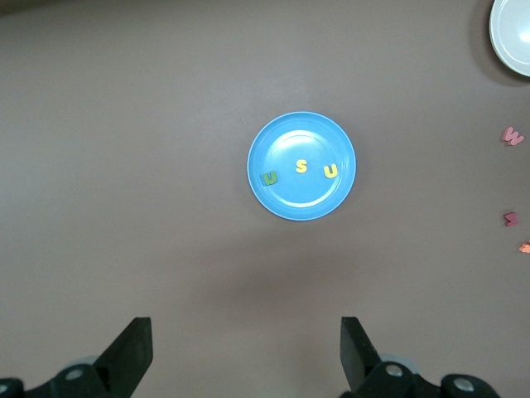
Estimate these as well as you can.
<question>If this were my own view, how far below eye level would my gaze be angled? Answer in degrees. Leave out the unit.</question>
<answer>84</answer>
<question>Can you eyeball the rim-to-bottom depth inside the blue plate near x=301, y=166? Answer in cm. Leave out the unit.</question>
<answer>1.7</answer>
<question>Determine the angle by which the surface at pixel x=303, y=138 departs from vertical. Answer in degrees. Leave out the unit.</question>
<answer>87</answer>
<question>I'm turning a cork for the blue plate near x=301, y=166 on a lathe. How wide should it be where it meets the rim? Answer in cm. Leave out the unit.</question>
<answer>18.5</answer>
